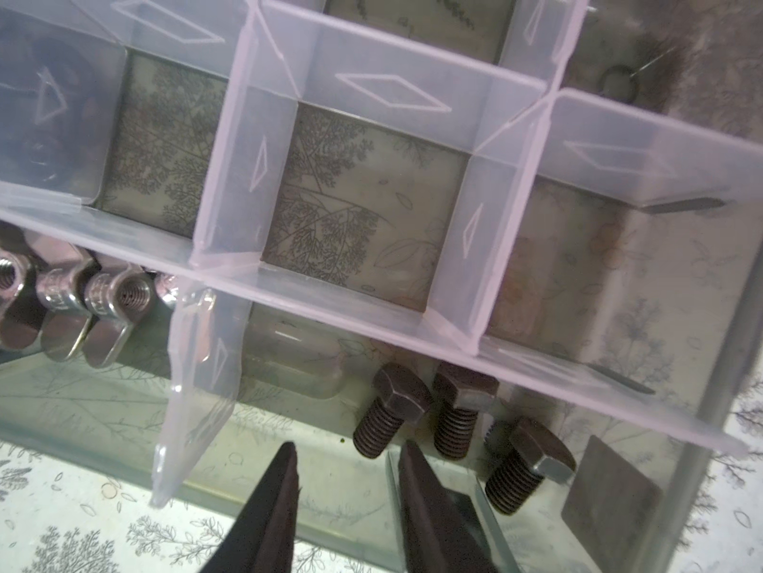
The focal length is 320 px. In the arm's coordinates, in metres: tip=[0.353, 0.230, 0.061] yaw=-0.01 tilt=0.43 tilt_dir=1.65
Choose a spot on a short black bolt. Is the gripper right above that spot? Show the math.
Short black bolt: at (403, 402)
Spot straight below the gripper: (349, 398)
Gap right in the picture ~ 0.020 m
Gap up in the picture ~ 0.008 m
Picture right, in the arm's axes = (cos(yaw), sin(yaw)) = (cos(-0.01), sin(-0.01)) = (1.000, -0.010)
Picture up, in the arm's axes = (-sin(yaw), cos(yaw)) = (0.010, 1.000)
Move = gap right * picture right + gap up * picture up = 0.020 * (1.000, -0.010) + 0.008 * (0.010, 1.000) = (0.020, 0.008) m
Goal = tip + move = (0.353, 0.230) + (0.020, 0.008) = (0.373, 0.238) m
Distance to move = sqrt(0.020**2 + 0.008**2) = 0.022 m
Lined up (within 0.02 m)? 0.022 >= 0.02, so no
